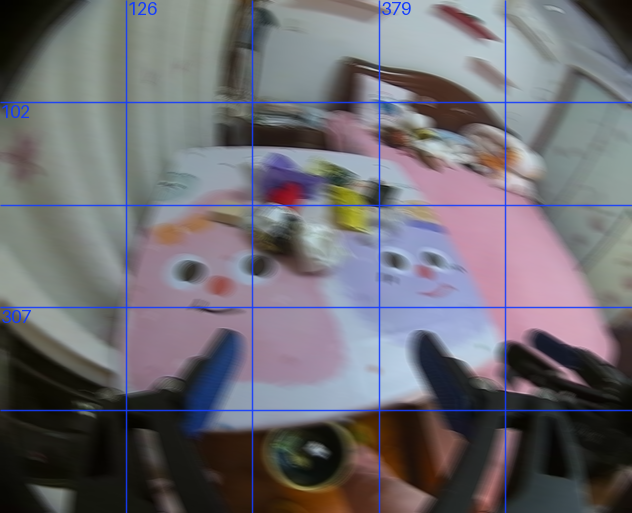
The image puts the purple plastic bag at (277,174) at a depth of 0.53m.
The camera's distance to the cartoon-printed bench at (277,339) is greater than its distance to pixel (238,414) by 0.09m.
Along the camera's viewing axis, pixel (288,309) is 0.42m out.
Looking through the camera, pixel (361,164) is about 0.78m away.
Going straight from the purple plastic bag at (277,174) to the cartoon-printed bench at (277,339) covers 0.37m.
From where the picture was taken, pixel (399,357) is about 0.40m away.
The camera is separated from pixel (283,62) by 1.33m.
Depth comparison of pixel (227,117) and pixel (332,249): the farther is pixel (227,117).
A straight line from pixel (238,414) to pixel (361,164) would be 0.80m long.
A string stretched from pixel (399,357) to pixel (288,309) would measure 0.22m.
